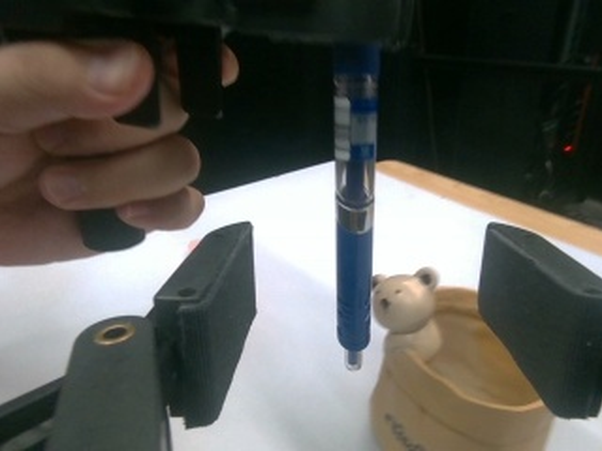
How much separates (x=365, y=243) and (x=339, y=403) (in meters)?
0.15

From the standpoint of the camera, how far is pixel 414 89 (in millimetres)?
1349

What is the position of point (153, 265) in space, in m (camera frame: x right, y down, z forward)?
(-0.136, 0.037, 0.386)

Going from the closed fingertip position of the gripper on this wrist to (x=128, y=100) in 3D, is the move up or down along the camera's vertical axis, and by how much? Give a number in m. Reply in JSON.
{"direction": "up", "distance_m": 0.040}

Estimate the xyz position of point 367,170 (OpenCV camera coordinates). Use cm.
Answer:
(1.9, -1.5, 11.3)

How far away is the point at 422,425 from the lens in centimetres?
16.9

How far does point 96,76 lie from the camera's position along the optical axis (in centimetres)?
10.7

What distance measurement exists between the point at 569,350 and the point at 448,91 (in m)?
1.47

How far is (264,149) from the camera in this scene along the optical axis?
1.19 metres

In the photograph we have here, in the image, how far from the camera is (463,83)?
4.459ft

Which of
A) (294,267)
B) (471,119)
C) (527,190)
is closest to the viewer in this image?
(294,267)

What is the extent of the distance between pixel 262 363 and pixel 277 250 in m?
0.15

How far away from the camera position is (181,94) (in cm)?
14.8

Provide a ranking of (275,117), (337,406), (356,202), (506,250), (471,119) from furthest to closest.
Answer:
(471,119)
(275,117)
(337,406)
(356,202)
(506,250)

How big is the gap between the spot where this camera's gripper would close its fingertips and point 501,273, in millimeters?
37

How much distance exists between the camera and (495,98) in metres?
1.37

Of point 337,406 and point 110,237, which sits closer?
point 110,237

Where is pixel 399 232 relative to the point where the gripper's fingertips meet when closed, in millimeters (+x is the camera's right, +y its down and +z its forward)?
(89, 0, 313)

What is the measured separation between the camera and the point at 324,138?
1.30 meters

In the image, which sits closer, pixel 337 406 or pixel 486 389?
pixel 486 389

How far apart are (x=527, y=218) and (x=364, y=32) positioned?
459 mm

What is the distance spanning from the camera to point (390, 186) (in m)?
0.53

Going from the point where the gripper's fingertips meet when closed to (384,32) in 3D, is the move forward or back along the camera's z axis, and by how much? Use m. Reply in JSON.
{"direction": "back", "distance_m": 0.021}

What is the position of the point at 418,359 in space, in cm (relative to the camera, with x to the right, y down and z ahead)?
(4.8, 5.5, 16.5)

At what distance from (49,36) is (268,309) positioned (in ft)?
0.81

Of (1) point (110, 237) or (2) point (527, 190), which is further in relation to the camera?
(2) point (527, 190)

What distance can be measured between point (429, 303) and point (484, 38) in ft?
4.64
